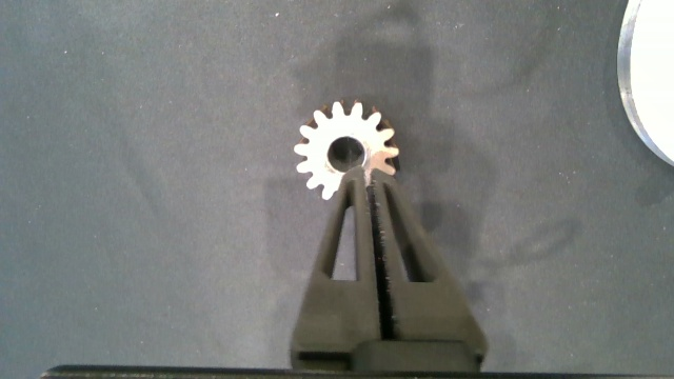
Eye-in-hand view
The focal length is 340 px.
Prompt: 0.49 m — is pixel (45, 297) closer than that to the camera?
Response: Yes.

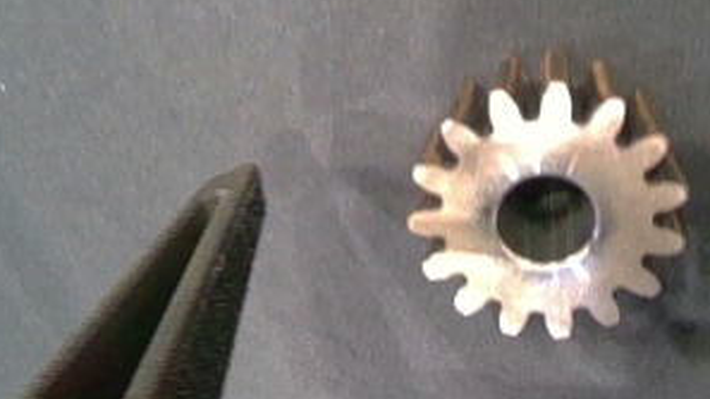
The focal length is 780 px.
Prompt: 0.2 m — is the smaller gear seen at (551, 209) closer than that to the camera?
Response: Yes.

